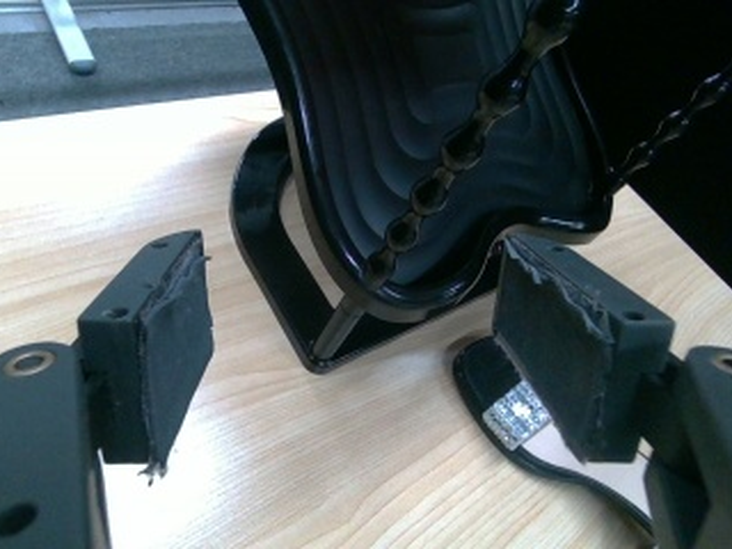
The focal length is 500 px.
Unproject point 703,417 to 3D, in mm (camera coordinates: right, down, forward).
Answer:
(42, 18, 66)

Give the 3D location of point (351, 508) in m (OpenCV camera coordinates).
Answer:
(-0.010, 0.146, 0.309)

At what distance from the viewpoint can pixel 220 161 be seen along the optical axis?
428 millimetres

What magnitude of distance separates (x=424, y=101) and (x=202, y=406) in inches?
9.62

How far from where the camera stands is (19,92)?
116.2cm

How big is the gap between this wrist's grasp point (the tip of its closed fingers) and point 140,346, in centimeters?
4.9

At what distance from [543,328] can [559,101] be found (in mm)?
374

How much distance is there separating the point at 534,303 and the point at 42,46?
1616 mm

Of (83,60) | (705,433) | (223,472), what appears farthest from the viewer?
(83,60)

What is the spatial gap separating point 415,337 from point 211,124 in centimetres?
26.6

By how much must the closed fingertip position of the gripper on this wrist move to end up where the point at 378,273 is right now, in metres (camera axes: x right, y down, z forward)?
(0.011, 0.004, 0.158)

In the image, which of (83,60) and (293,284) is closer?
(293,284)

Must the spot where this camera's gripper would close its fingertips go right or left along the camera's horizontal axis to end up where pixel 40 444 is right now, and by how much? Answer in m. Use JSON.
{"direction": "left", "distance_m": 0.032}

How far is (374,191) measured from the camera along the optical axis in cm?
29.7

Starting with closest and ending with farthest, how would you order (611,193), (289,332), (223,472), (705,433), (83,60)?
1. (705,433)
2. (223,472)
3. (289,332)
4. (611,193)
5. (83,60)

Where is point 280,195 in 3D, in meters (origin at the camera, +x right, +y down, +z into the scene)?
(-0.074, -0.068, 0.422)

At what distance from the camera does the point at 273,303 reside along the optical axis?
0.36 metres

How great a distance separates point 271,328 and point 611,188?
0.954 feet

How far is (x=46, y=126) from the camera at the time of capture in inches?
14.89

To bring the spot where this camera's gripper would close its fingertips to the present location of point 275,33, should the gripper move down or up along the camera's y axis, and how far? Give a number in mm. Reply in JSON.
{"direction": "up", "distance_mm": 128}

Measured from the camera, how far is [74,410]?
0.06 meters

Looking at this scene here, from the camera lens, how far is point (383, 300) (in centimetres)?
27.8

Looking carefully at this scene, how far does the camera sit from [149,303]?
0.08m

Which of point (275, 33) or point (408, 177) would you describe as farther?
point (408, 177)

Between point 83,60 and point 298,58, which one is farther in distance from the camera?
point 83,60

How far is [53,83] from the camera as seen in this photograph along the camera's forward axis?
1.22 m

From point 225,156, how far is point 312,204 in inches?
7.88
